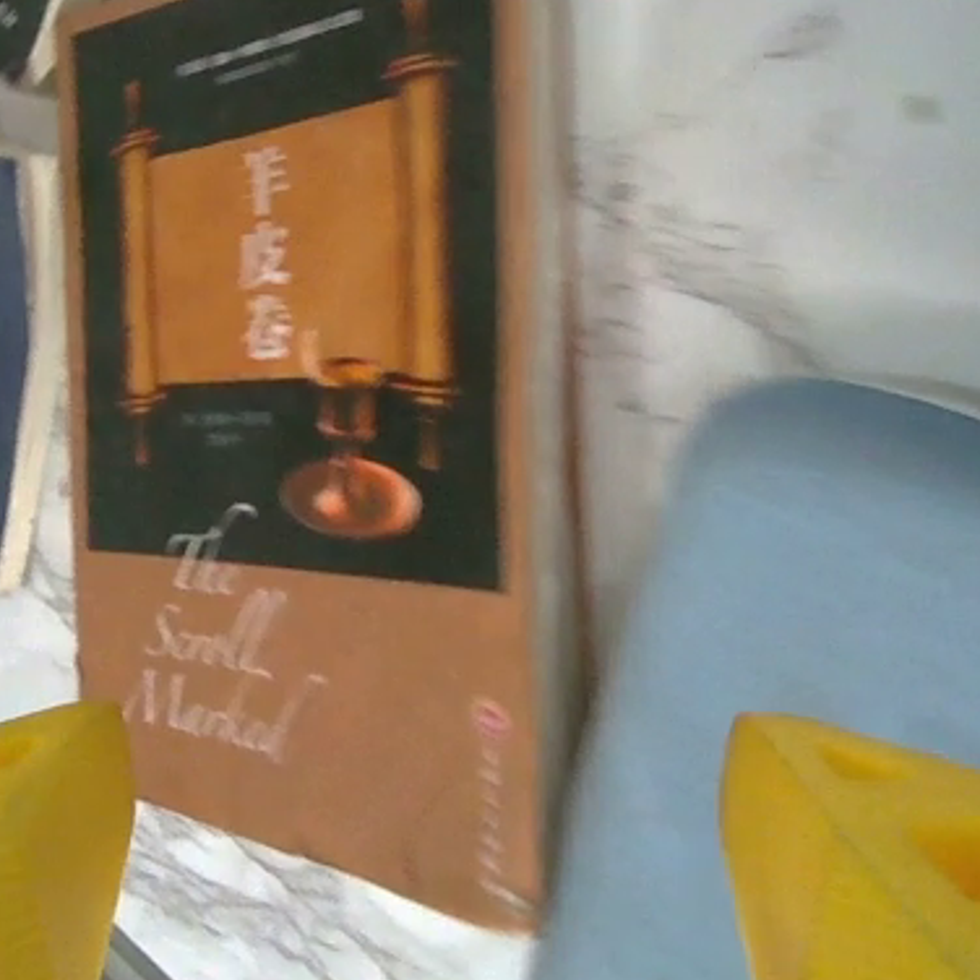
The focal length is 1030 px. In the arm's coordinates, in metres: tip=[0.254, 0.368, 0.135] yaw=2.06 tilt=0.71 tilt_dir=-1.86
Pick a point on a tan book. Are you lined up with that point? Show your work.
Tan book: at (314, 147)
Where the gripper would land if lowered straight down: (712, 607)
Gap right in the image ≈ -0.091 m
Gap up in the image ≈ 0.090 m
Image right, in the arm's axes = (cos(yaw), sin(yaw)) = (cos(2.06), sin(2.06)) = (-0.470, 0.883)
Image up, in the arm's axes = (-sin(yaw), cos(yaw)) = (-0.883, -0.470)
Move = gap right × image right + gap up × image up = -0.091 × (-0.470, 0.883) + 0.090 × (-0.883, -0.470) = (-0.037, -0.123) m
New position = tip + move = (0.254, 0.368) + (-0.037, -0.123) = (0.217, 0.245) m
Length of the move = √((-0.037)² + (-0.123)²) = 0.128 m
Lined up (within 0.02 m)? 0.128 ≥ 0.02, so no
